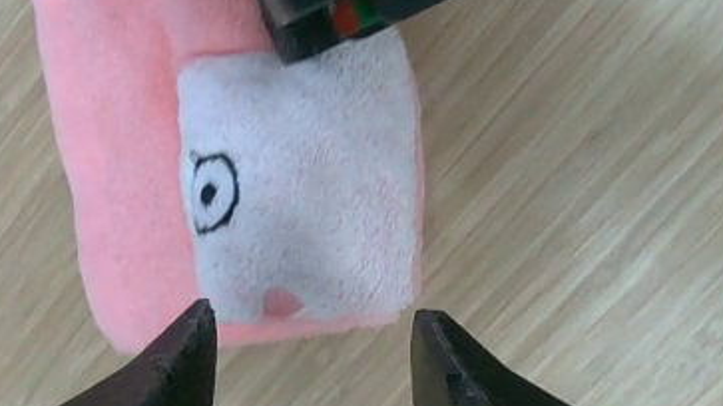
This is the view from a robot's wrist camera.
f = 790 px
Question: lateral delta fingertips to the towel located at 241,180
Give it in centimetres.
Answer: left 2.0

Question: How far does the arm still need to advance before the fingertips are even with the towel located at 241,180, in centimetres?
Answer: 5.4

